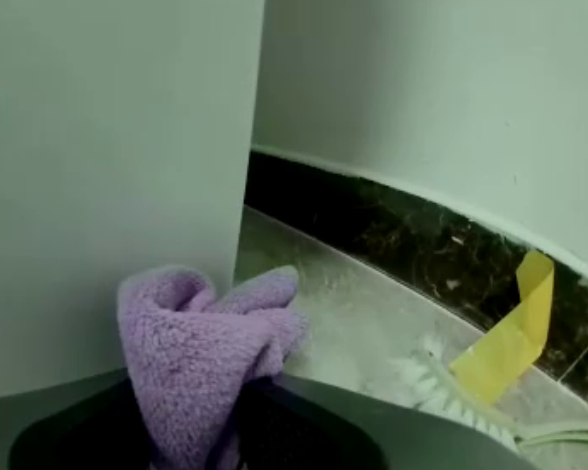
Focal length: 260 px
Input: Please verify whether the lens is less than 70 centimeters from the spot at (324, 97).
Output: yes
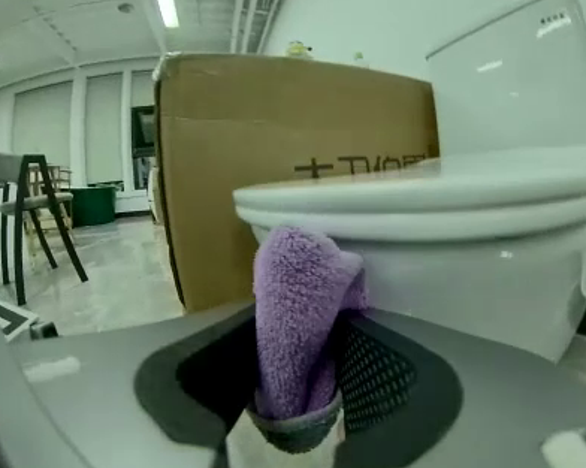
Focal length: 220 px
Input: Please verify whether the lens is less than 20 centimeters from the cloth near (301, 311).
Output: yes
